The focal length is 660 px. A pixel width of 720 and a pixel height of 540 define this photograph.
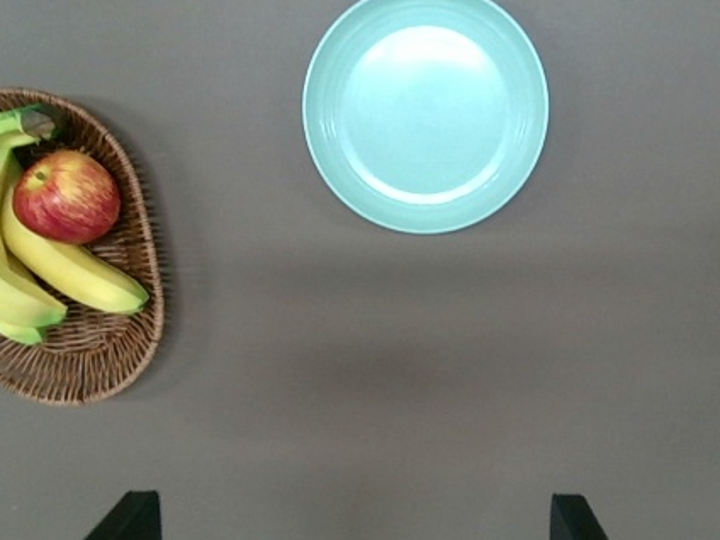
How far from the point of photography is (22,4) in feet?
1.836

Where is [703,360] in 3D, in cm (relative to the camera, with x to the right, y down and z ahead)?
(30.6, 8.1, 56.7)

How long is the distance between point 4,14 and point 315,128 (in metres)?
0.281

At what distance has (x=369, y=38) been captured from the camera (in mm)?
530

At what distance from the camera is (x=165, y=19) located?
0.550 metres

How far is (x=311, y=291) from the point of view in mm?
592

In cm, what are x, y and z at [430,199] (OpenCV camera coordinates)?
(6.0, -6.0, 55.4)

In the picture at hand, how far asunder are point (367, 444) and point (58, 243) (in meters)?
0.323

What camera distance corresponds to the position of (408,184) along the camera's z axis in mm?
554

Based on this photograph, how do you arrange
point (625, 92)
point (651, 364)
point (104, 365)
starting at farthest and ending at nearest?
point (104, 365) > point (651, 364) > point (625, 92)

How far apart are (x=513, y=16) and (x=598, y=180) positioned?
6.00 inches

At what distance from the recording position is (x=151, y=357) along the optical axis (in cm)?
62.4

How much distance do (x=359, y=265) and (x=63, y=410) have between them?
32.2cm

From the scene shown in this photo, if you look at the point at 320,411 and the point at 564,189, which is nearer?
the point at 564,189

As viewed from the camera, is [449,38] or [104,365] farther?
[104,365]

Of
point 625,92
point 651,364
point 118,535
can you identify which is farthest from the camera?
point 651,364

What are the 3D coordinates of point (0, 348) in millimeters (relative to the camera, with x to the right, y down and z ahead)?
(-327, 72, 619)

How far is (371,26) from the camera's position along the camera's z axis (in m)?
0.526

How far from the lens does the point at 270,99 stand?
1.822 ft

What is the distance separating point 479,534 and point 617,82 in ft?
1.414

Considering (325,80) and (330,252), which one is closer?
(325,80)

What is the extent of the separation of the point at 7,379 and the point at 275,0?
0.414 metres

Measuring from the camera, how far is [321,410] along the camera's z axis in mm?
617
